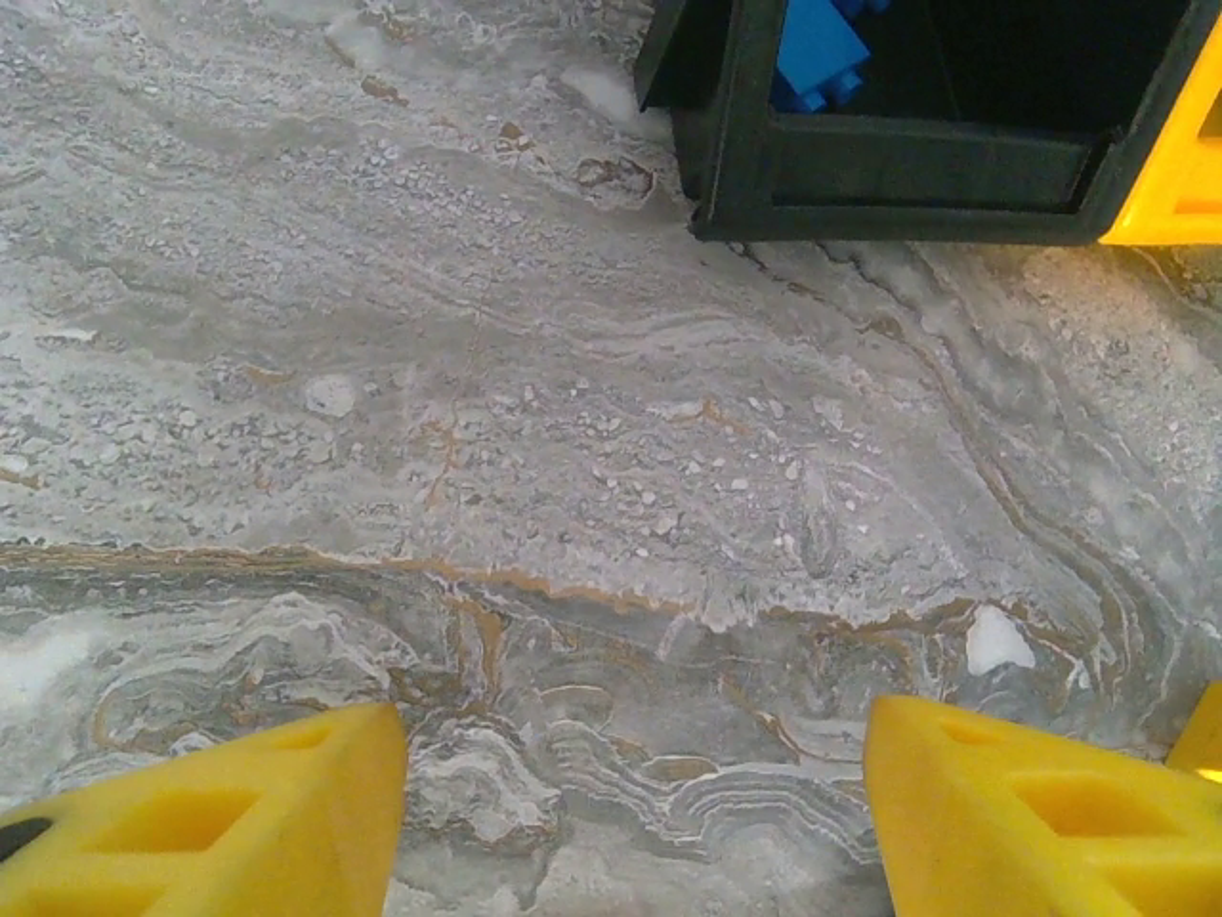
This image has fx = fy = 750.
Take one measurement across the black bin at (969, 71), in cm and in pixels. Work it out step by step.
Physical size ≈ 12.3 cm
Opposite edges: (673, 122), (1161, 122)
Size in the image = 1161 - 673 = 488 px
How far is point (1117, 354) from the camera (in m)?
0.237
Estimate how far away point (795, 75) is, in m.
0.204
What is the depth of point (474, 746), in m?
0.159
